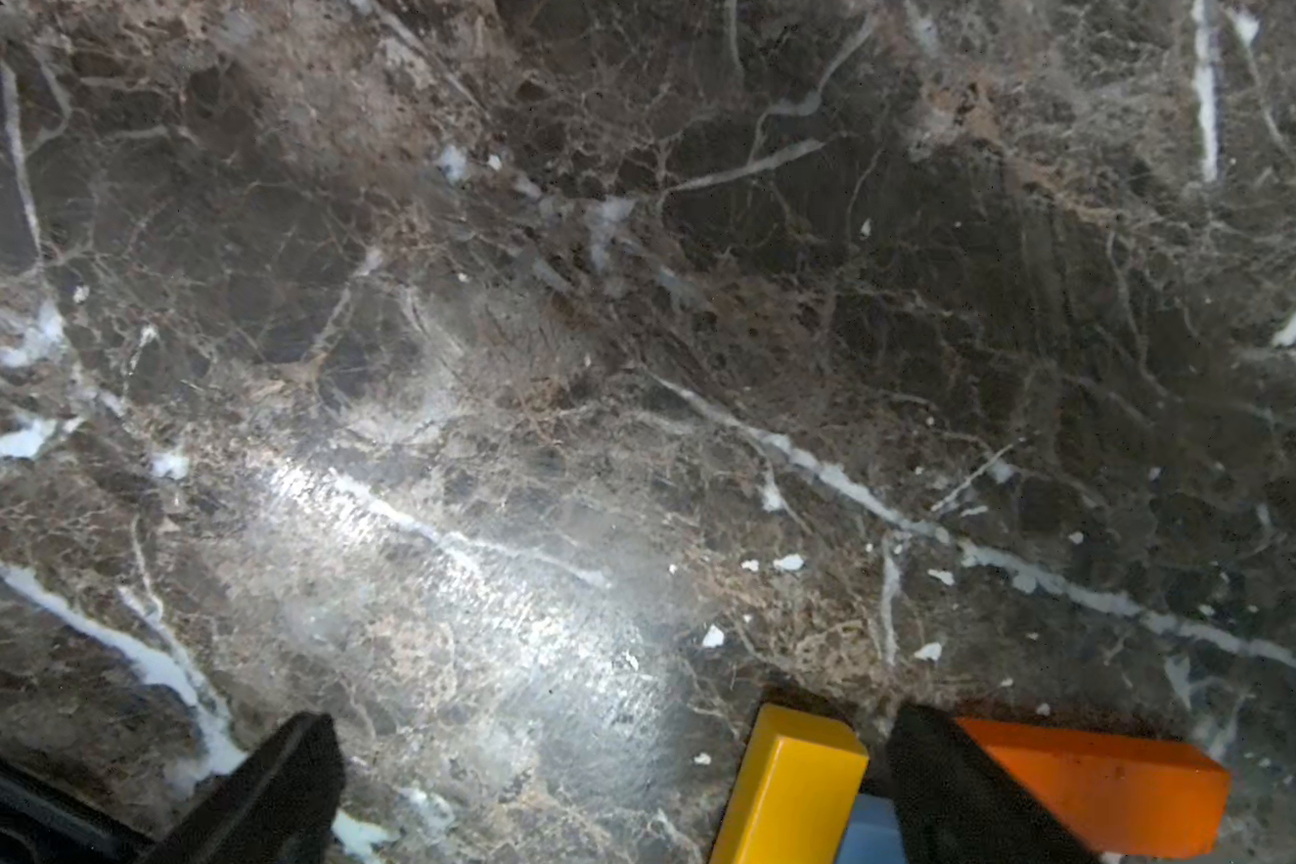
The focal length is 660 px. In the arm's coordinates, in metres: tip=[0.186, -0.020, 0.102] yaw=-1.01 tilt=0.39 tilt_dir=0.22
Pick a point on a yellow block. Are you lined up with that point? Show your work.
Yellow block: pixel (806, 761)
Going straight down, the gripper lands at: (561, 520)
Offset right in the image ≈ 0.067 m
Offset up in the image ≈ -0.064 m
Image right, in the arm's axes = (cos(yaw), sin(yaw)) = (cos(-1.01), sin(-1.01)) = (0.532, -0.847)
Image up, in the arm's axes = (-sin(yaw), cos(yaw)) = (0.847, 0.532)
Move = offset right · image right + offset up · image up = 0.067 · (0.532, -0.847) + (-0.064) · (0.847, 0.532) = (-0.019, -0.091) m
New position = tip + move = (0.186, -0.020) + (-0.019, -0.091) = (0.167, -0.111) m
Length of the move = √((-0.019)² + (-0.091)²) = 0.093 m
Lined up (within 0.02 m)? 0.093 ≥ 0.02, so no
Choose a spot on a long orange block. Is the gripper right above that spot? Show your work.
Long orange block: pixel (1139, 794)
Going straight down, the gripper lands at: (561, 520)
Offset right in the image ≈ 0.173 m
Offset up in the image ≈ -0.083 m
Image right, in the arm's axes = (cos(yaw), sin(yaw)) = (cos(-1.01), sin(-1.01)) = (0.532, -0.847)
Image up, in the arm's axes = (-sin(yaw), cos(yaw)) = (0.847, 0.532)
Move = offset right · image right + offset up · image up = 0.173 · (0.532, -0.847) + (-0.083) · (0.847, 0.532) = (0.022, -0.191) m
New position = tip + move = (0.186, -0.020) + (0.022, -0.191) = (0.208, -0.211) m
Length of the move = √(0.022² + (-0.191)²) = 0.192 m
Lined up (within 0.02 m)? 0.192 ≥ 0.02, so no
